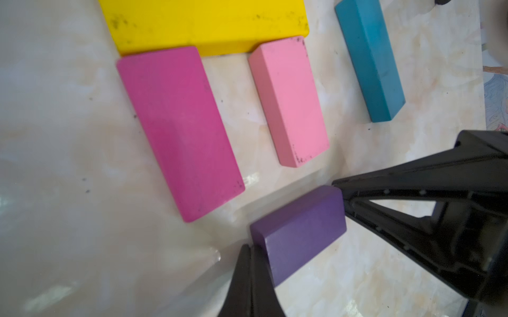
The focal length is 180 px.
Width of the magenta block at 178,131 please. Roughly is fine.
Approximately 27 mm.
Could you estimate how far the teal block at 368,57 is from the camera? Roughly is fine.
I'd say 126 mm.
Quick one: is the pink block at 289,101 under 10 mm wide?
nope
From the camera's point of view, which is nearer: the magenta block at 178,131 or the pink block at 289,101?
Closer: the magenta block
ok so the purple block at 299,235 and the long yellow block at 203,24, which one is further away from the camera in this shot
My answer is the purple block.
